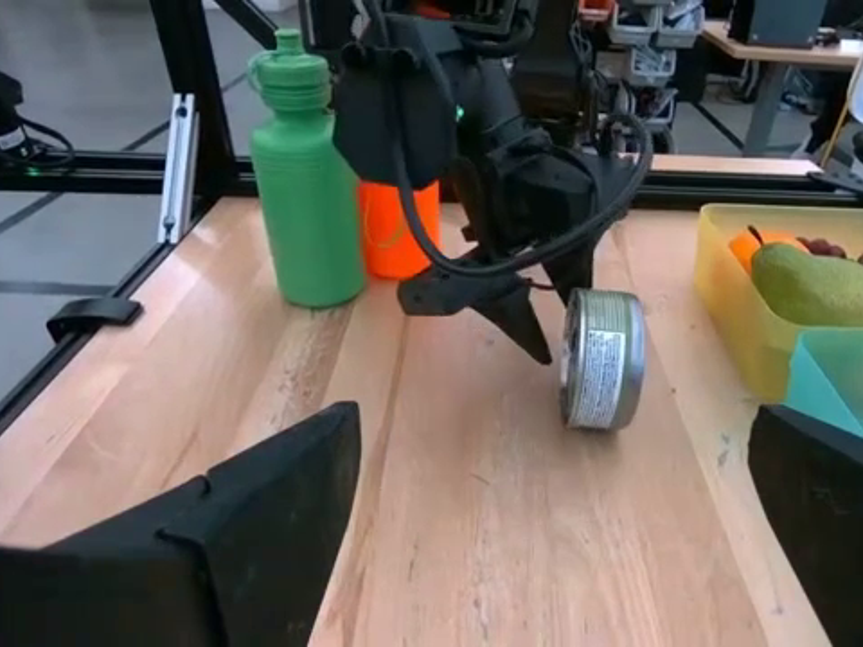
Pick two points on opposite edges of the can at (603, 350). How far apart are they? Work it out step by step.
True span ≈ 7.8 cm
Endpoints: (600, 428), (606, 292)
Span in pixels = √((606 − 600)² + (428 − 292)²) = 136 px
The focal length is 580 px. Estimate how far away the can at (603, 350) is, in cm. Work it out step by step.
Distance = focal length × true span ÷ span in pixels = 580 × 7.8 ÷ 136 = 33.3 cm
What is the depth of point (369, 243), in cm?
48.3
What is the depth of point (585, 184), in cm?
31.6
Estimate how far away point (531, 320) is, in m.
0.378
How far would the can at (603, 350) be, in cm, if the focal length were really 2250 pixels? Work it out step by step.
Distance = focal length × true span ÷ span in pixels = 2250 × 7.8 ÷ 136 = 129.0 cm
